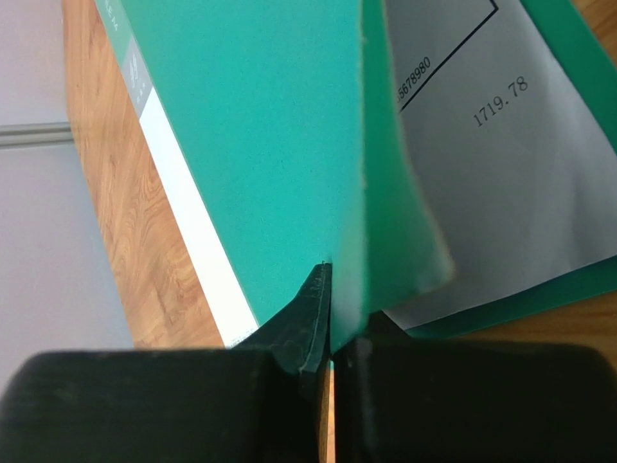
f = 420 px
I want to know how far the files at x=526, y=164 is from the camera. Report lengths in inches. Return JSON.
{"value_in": 3.5}
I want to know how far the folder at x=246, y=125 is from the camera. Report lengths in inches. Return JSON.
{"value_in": 7.4}
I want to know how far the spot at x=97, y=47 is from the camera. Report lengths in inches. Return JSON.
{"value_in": 17.6}
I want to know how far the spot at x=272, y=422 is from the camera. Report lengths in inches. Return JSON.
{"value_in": 1.7}
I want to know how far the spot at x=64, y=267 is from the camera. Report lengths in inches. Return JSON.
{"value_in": 28.1}
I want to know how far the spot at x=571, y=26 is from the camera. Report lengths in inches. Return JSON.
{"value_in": 3.0}
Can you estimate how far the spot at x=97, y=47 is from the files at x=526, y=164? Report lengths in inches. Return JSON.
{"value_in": 19.0}
